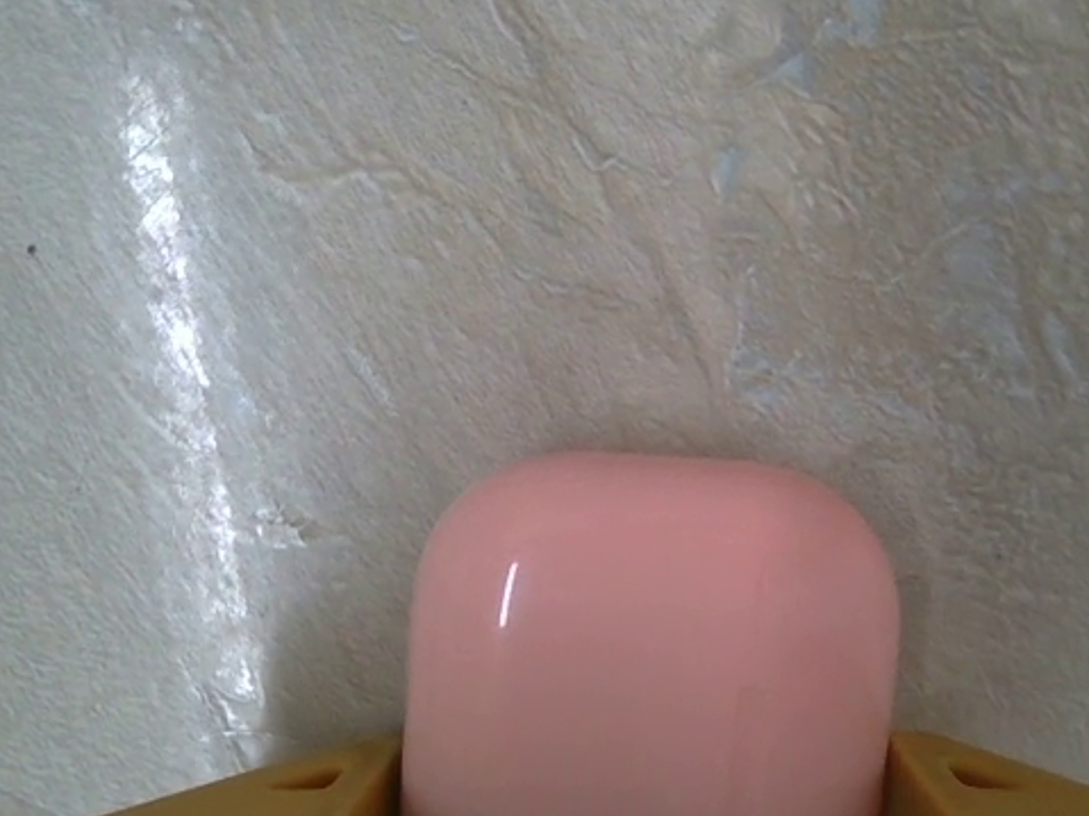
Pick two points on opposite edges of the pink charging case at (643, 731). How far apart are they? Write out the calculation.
Real size: about 4.5 cm
Edges: (406, 727), (888, 736)
Size in pixels = sqrt((888 - 406)^2 + (736 - 727)^2) = 482 px
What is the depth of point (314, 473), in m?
0.092
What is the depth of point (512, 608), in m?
0.076
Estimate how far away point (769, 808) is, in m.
0.078
